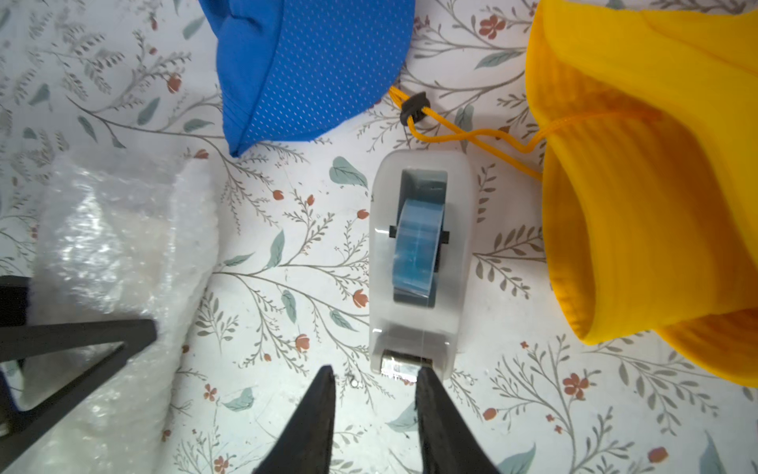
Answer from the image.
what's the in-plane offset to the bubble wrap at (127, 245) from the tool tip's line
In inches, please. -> 5.5 to the left / 0.6 up
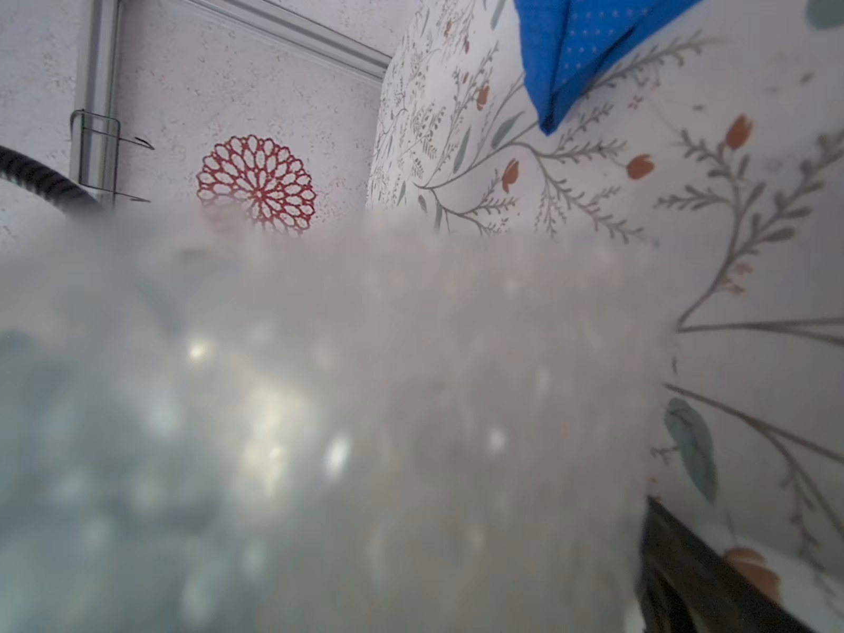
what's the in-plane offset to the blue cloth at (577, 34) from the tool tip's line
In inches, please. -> 1.6 to the right / 4.4 up
